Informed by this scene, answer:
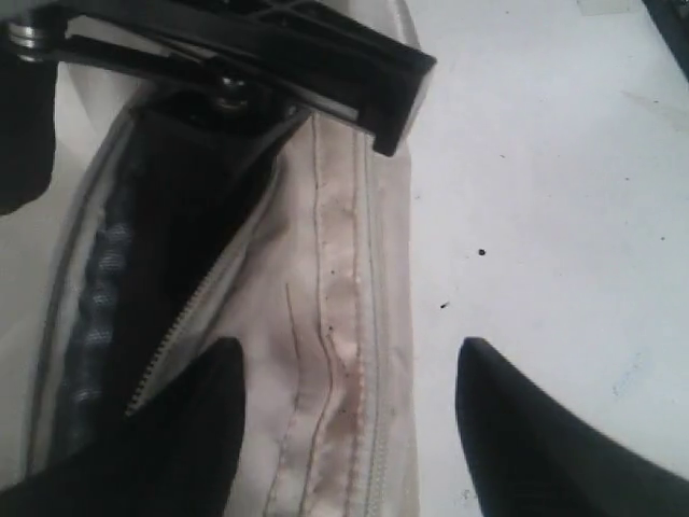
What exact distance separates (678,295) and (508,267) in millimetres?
94

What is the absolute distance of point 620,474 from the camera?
6.8 centimetres

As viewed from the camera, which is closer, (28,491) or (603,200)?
(28,491)

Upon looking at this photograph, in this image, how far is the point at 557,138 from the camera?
1.168ft

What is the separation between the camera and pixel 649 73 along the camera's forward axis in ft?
1.272

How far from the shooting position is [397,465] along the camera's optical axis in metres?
0.249

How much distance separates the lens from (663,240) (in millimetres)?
318

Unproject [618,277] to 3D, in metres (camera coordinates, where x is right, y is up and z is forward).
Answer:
(0.157, -0.024, 0.304)

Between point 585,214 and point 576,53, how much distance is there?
0.469 ft

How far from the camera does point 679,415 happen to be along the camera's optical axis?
26.6 centimetres

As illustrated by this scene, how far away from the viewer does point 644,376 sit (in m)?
0.276

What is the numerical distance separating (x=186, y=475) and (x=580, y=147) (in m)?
0.340

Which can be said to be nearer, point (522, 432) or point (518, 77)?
point (522, 432)

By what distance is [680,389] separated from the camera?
27.3 cm

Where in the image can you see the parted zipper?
[178,326]

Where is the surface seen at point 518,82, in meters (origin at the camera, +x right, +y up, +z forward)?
(0.125, 0.108, 0.380)

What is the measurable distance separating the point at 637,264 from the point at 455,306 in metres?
0.112

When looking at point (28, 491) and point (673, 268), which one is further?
point (673, 268)
